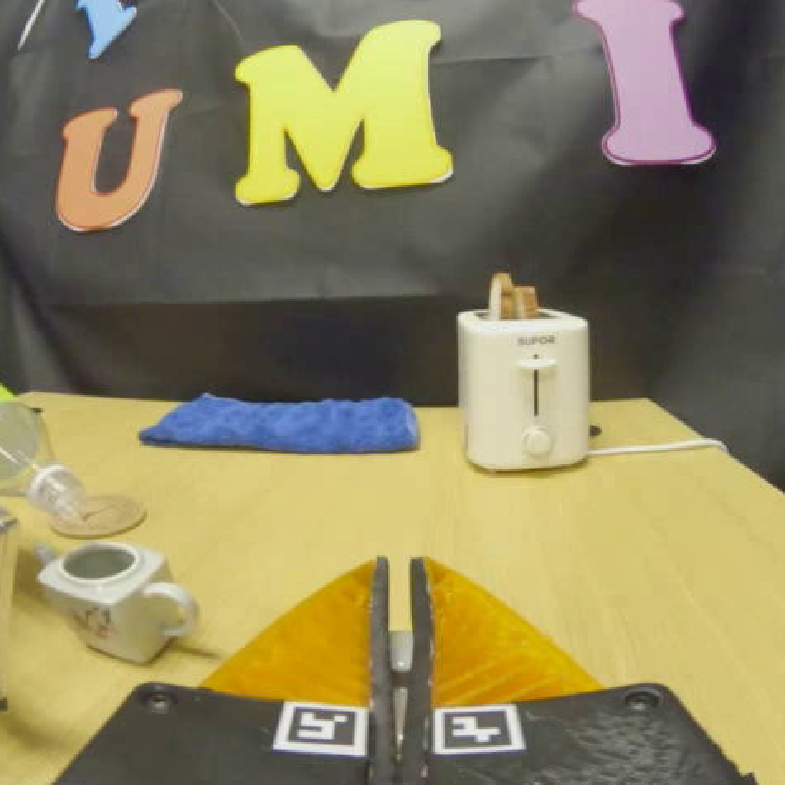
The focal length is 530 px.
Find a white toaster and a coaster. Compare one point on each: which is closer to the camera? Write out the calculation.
White toaster: pixel (521, 389), depth ≈ 49.1 cm
Coaster: pixel (96, 516), depth ≈ 38.0 cm
Compare the depths: 38.0 < 49.1
Closer to the camera: coaster
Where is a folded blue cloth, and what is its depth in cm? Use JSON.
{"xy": [285, 423], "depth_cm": 64.9}
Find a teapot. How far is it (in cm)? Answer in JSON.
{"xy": [116, 592], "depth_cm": 19.3}
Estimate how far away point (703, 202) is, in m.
0.608
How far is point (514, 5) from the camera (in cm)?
65.6
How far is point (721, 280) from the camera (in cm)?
62.3
